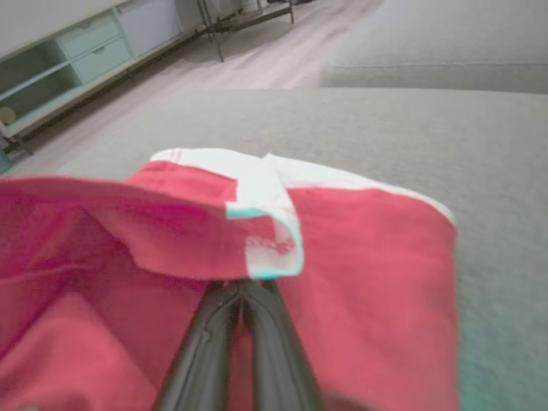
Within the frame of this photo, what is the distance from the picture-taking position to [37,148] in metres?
1.592

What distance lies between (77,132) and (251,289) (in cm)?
200.6

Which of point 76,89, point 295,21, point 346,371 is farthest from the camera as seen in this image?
point 295,21

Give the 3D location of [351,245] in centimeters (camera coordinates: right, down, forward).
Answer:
(2.8, 1.5, 10.5)

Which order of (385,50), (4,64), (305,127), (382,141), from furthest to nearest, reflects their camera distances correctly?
(4,64), (385,50), (305,127), (382,141)

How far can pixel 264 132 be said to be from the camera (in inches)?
10.95

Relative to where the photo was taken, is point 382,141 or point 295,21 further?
point 295,21

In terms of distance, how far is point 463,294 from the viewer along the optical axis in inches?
4.89

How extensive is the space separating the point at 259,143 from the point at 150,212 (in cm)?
18.2

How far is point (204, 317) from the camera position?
70 mm

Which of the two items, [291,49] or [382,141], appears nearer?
[382,141]

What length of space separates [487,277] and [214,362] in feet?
0.410

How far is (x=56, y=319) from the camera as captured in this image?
0.084 metres

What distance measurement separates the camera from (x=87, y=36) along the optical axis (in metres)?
1.703

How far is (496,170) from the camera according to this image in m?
0.175

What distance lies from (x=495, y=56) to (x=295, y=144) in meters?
0.324

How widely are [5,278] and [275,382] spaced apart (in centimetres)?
9.4

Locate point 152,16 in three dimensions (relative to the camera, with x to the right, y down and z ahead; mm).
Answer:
(-886, -1384, 2045)

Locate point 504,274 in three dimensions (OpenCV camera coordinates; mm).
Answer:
(98, 30, 127)

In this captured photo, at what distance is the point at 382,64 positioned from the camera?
0.456 m

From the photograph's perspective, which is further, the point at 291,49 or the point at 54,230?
the point at 291,49

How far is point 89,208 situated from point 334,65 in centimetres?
50.3

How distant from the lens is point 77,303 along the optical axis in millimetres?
88
